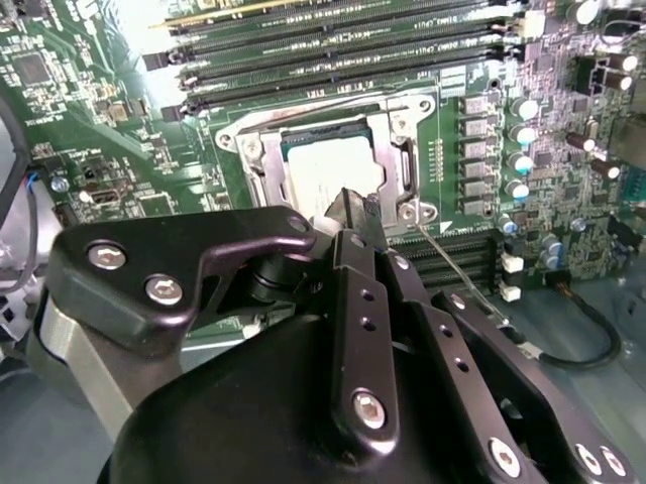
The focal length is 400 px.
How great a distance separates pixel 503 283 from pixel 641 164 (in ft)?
0.277

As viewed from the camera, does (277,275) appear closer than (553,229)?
Yes

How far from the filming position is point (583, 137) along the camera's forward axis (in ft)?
0.609

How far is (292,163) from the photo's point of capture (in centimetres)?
18.7

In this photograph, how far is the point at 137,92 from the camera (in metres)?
0.177

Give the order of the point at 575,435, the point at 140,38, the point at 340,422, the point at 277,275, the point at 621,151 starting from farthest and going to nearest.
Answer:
the point at 621,151 → the point at 140,38 → the point at 277,275 → the point at 575,435 → the point at 340,422

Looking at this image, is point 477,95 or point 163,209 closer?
point 477,95

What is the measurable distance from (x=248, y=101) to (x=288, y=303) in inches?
4.21

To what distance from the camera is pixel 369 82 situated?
6.95 inches

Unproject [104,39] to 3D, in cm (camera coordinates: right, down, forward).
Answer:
(-9.2, -8.4, 16.7)

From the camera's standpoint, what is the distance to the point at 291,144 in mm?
185

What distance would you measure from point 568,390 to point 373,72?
0.560 ft

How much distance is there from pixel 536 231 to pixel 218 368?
0.672 ft

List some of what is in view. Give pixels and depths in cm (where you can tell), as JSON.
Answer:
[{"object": "thin wire locking lever", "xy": [467, 280]}, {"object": "thin silvery cpu cover", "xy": [401, 151], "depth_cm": 19.1}]

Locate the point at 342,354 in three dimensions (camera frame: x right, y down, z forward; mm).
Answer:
(4, 21, 71)

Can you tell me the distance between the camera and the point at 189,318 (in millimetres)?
70

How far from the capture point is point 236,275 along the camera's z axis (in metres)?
0.108

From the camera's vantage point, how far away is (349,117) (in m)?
0.183
